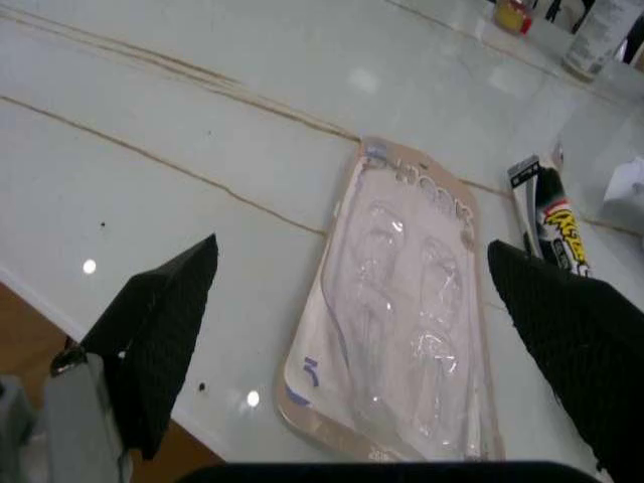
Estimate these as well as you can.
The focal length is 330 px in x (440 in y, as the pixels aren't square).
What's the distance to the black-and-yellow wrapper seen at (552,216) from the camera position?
About 9.8 in.
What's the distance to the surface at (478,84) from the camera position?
About 15.9 in.
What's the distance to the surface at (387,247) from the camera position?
About 8.5 in.
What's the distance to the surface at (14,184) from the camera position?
About 7.2 in.
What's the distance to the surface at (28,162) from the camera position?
About 7.5 in.
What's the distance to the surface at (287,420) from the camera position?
About 6.0 in.
